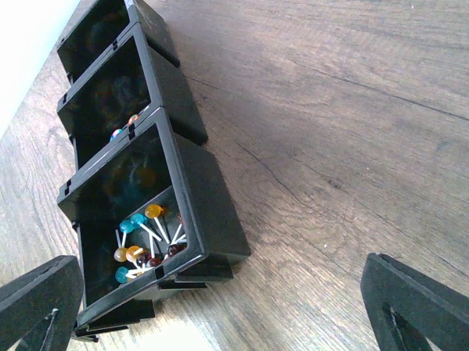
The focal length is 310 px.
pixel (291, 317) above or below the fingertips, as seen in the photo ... below
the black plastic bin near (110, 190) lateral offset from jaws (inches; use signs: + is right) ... -4.1
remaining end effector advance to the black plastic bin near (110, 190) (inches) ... 6.9
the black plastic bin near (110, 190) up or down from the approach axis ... down
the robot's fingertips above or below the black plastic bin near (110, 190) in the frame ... below
